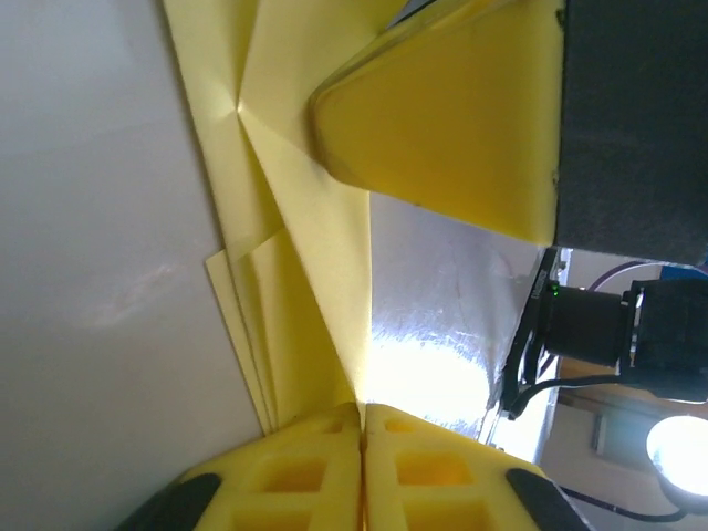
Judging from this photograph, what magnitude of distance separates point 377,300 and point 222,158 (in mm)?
64

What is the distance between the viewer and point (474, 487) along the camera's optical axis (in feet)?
0.201

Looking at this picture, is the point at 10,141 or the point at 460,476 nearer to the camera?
the point at 10,141

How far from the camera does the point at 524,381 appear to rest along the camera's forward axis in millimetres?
344

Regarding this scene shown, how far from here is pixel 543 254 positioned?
412 mm

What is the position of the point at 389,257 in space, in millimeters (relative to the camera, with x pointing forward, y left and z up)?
(117, -9, 2)

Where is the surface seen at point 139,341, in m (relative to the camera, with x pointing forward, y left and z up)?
(0.056, 0.028, -0.010)

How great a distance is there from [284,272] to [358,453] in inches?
1.27

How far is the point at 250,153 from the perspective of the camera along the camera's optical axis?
0.065 meters

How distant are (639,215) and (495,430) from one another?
294mm

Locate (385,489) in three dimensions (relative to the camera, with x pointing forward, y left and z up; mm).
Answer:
(61, -4, -31)

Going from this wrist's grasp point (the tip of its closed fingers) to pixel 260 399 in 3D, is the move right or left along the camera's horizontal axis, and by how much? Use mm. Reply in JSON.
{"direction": "left", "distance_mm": 18}

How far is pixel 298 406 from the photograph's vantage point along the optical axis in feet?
0.281

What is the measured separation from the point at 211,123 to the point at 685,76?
0.062 metres

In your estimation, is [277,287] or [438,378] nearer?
[277,287]

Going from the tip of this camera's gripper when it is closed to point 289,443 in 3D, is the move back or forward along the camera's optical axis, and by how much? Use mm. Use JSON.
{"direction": "back", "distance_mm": 20}

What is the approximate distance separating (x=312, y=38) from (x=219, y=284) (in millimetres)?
44

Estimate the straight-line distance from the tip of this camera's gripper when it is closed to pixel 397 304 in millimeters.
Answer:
42

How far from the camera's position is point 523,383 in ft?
1.119

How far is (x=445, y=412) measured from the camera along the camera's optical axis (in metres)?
0.193

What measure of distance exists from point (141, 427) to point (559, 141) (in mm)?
67

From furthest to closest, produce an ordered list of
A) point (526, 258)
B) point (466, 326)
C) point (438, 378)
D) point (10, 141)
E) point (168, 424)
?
point (526, 258)
point (466, 326)
point (438, 378)
point (168, 424)
point (10, 141)

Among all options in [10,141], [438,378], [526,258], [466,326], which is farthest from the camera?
[526,258]

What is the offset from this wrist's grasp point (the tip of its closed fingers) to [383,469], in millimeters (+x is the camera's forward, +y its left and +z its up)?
(-28, -3, 4)

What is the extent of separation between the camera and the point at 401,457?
0.229 ft

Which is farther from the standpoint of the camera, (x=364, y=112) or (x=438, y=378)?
(x=438, y=378)

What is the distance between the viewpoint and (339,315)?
0.090 m
